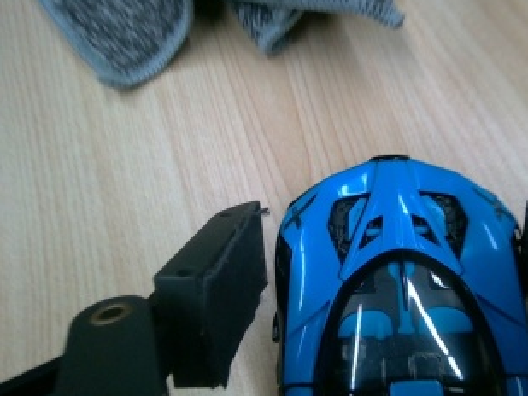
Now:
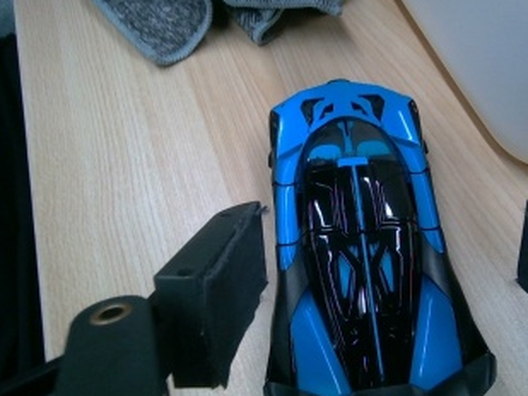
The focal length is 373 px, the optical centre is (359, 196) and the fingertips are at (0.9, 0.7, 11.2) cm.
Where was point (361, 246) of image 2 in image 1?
out of view
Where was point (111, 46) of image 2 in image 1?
[49, 46]
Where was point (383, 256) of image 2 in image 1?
out of view
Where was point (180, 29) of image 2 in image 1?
[147, 28]
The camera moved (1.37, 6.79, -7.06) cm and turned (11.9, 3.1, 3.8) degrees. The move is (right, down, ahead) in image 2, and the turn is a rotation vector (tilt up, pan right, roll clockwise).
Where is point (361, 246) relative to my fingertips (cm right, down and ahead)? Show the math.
Match in image 1: out of view, so can't triangulate
Estimated depth ≈ 12.8 cm
Right of the camera = (x - centre x) * depth / focal length = (361 - 359) * 12.8 / 373 = 0.1 cm
Down from the camera = (y - centre y) * depth / focal length = (246 - 196) * 12.8 / 373 = 1.7 cm
Offset = (right, down, depth) - fingertips = (0.1, 1.7, 12.8) - (0.9, 0.7, 11.2) = (-0.8, 1.0, 1.6) cm
Between the fingers? maybe
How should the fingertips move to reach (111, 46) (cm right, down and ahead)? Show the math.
Match in image 1: (49, 46)
Lens distortion: small
Corrected for the turn = (49, 46) rotated by (-11.9, -3.1, -3.8) degrees = (25, 146)
Parallax in y = 146 - 46 = 100 px
Pixels from centre = 146 - 196 = -50 px
Depth = (focal length * move down - pixels from centre * move ahead) / parallax = (373 * 6.79 - (-50) * (-7.06)) / 100 = (2532.67 - 353) / 100 = 2179.67 / 100 = 21.8 cm
Right of the camera ≈ -14.7 cm
Down from the camera ≈ -8.8 cm
Offset = (right, down, depth) - fingertips = (-14.7, -8.8, 21.8) - (0.9, 0.7, 11.2) = (-15.6, -9.5, 10.6) cm
Between the fingers? no
